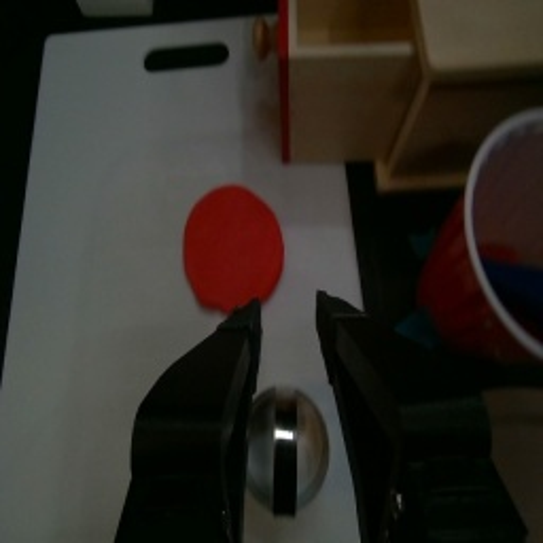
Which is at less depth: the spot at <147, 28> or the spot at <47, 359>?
the spot at <47, 359>
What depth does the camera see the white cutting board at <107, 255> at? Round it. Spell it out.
twenty-seven centimetres
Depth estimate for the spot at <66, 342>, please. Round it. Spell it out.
twenty-six centimetres
